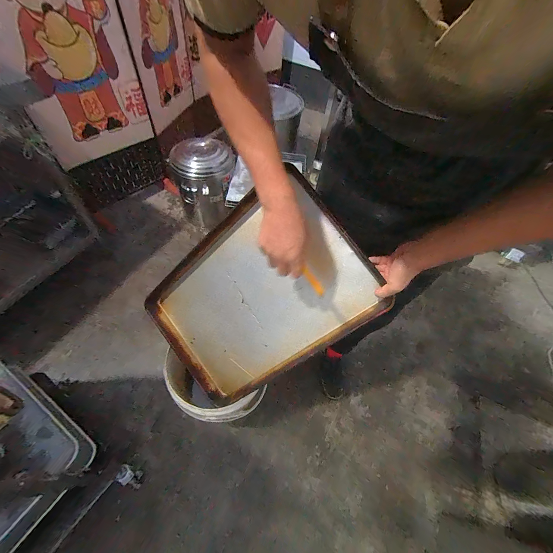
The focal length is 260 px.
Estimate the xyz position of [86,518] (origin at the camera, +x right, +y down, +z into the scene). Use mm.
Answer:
(-540, 688, 733)

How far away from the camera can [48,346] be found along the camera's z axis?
3.743 ft

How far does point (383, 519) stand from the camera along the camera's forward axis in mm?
875

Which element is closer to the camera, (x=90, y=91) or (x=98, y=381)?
(x=98, y=381)

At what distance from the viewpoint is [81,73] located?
1.11m

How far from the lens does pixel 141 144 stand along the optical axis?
1.50m

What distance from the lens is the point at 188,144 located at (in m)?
1.38

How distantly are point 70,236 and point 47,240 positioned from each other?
0.09m

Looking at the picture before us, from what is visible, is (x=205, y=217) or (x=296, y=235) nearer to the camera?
(x=296, y=235)

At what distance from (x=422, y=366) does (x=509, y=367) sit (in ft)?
1.55

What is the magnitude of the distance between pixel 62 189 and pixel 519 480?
89.23 inches

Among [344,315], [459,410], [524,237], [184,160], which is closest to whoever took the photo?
[524,237]

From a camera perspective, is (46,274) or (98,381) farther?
(46,274)

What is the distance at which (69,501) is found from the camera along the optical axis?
73.6 cm

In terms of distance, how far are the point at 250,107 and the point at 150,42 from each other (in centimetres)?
137.8

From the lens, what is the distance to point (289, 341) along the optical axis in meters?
0.69

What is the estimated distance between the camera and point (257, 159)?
423 mm

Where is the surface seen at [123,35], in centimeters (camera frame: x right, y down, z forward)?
(-65.9, -103.7, 110.8)

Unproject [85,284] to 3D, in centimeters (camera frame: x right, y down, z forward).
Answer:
(-105.2, 4.4, 141.8)

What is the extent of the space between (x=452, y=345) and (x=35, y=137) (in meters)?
2.10

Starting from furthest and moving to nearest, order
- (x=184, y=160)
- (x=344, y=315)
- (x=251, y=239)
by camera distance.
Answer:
(x=184, y=160) > (x=251, y=239) > (x=344, y=315)

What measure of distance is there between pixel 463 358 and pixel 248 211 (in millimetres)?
1346

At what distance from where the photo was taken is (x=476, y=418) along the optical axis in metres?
1.13
